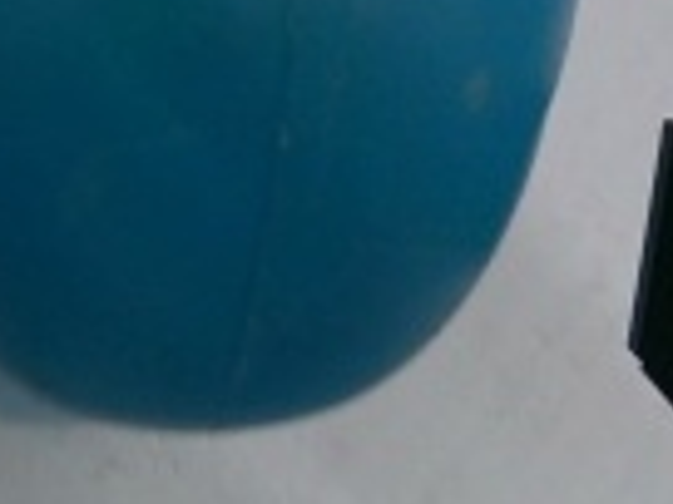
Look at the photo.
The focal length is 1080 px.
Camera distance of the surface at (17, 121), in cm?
9.9

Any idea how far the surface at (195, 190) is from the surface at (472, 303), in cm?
14.9

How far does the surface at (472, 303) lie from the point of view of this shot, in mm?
246

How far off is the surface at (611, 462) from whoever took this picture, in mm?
252

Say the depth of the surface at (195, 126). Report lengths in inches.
4.0

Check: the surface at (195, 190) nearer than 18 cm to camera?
yes

